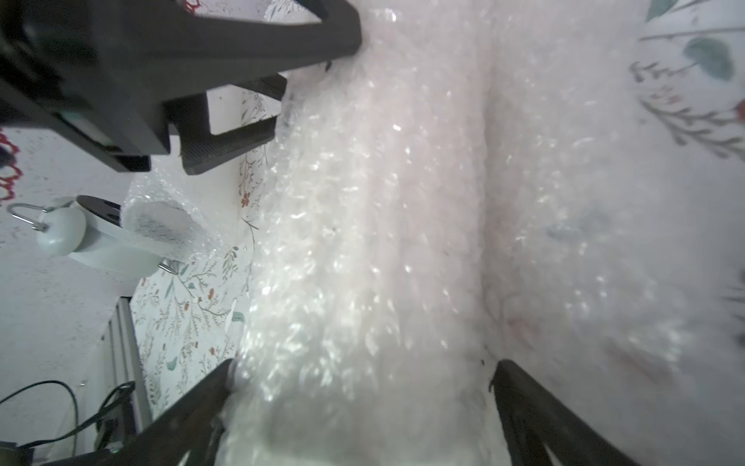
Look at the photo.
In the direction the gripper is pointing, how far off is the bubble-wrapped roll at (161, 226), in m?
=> 0.193 metres.
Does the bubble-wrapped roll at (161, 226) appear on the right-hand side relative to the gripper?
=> No.
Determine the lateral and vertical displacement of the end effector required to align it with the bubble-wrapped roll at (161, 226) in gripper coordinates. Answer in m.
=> Left: 0.231 metres; down: 0.038 metres.
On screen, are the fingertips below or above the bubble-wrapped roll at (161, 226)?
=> Below.
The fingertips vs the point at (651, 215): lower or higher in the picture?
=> Lower.
